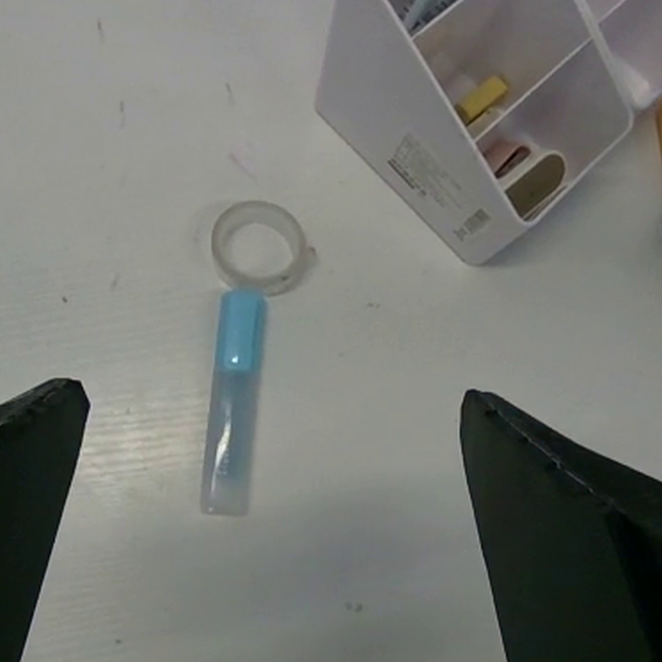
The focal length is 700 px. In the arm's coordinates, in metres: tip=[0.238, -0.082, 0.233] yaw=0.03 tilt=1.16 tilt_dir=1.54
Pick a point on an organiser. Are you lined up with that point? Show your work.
Organiser: pixel (590, 22)
Where the gripper would land, going straight down: (229, 467)
Gap right in the picture ~ 0.167 m
Gap up in the picture ~ 0.211 m
Picture right, in the arm's axes = (cos(yaw), sin(yaw)) = (cos(0.03), sin(0.03)) = (1.000, 0.030)
Picture up, in the arm's axes = (-sin(yaw), cos(yaw)) = (-0.030, 1.000)
Move = gap right * picture right + gap up * picture up = 0.167 * (1.000, 0.030) + 0.211 * (-0.030, 1.000) = (0.161, 0.216) m
New position = tip + move = (0.238, -0.082) + (0.161, 0.216) = (0.399, 0.134) m
Length of the move = sqrt(0.161**2 + 0.216**2) = 0.269 m
Lined up (within 0.02 m)? 0.269 >= 0.02, so no
